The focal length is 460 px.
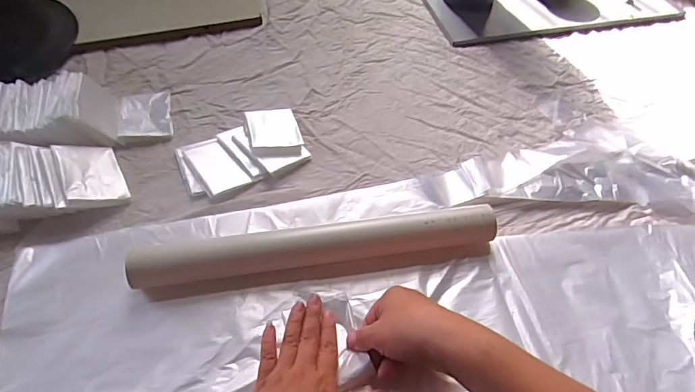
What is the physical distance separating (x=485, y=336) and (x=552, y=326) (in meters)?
0.143

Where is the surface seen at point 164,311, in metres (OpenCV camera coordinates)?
(-0.172, 0.108, 0.436)

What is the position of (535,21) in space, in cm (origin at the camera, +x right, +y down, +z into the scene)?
(31.8, -29.4, 78.3)

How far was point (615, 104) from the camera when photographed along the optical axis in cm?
64.8

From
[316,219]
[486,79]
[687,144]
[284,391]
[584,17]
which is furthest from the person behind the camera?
[584,17]

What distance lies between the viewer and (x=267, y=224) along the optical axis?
500 millimetres

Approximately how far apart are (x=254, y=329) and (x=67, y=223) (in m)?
0.255

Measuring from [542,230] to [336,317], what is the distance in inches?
9.93

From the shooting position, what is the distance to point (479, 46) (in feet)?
2.441

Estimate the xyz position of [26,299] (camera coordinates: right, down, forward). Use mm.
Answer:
(-297, 96, 429)

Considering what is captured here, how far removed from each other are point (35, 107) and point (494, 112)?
58.0 cm

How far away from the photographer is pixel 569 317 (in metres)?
0.443

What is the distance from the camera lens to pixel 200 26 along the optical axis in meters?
0.754

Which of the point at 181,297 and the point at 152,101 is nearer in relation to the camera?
the point at 181,297

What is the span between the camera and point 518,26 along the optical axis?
31.00 inches

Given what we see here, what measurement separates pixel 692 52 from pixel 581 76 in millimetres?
207

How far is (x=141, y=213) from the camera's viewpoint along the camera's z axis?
51.6cm

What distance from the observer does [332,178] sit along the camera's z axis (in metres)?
0.560

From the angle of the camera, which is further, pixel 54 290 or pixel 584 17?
pixel 584 17

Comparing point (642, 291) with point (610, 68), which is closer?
point (642, 291)

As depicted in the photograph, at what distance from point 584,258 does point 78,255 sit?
1.688ft

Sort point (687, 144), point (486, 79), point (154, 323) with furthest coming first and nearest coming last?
point (486, 79) > point (687, 144) > point (154, 323)

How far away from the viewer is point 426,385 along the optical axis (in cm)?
39.7
